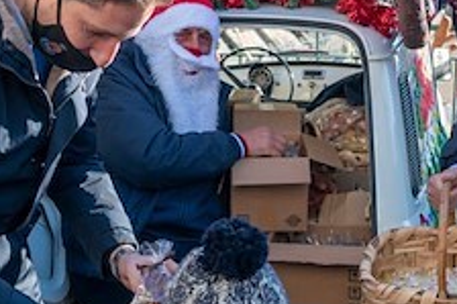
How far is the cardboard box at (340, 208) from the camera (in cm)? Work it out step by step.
Edge pixels: (317, 214), (370, 214)
True size: about 20.2 cm
Size in pixels = 370 - 317 = 53 px
Focal length: about 990 px
Depth = focal length * true size / size in pixels = 990 * 20.2 / 53 = 377.3 cm
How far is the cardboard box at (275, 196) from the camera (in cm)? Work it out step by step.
Edge pixels: (229, 195), (309, 195)
True size: about 28.5 cm
Size in pixels = 309 - 229 = 80 px
Depth = focal length * true size / size in pixels = 990 * 28.5 / 80 = 352.7 cm
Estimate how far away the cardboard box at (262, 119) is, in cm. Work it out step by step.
Edge pixels: (231, 116), (302, 122)
True size: about 28.1 cm
Size in pixels = sqrt((302 - 231)^2 + (122 - 116)^2) = 71 px
Depth = focal length * true size / size in pixels = 990 * 28.1 / 71 = 391.8 cm
